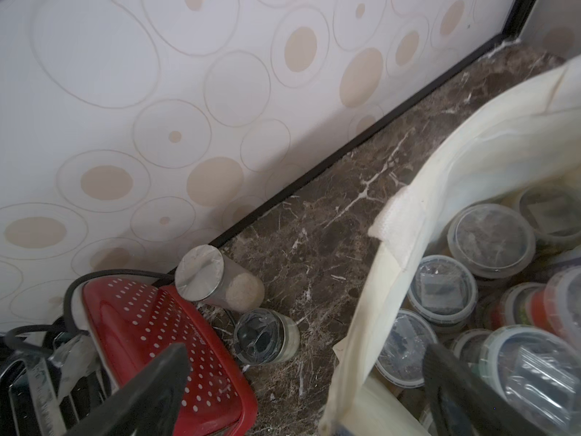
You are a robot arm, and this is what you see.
[INFO] sideways offset of the bag at pixel (571,128) from fingertips: Right: 20.8 cm
[INFO] in-hand camera vertical offset from the gripper's centerline to the bag at pixel (571,128): Up: 6.0 cm
[INFO] the bag at pixel (571,128) ahead of fingertips along the tool axis: 13.8 cm
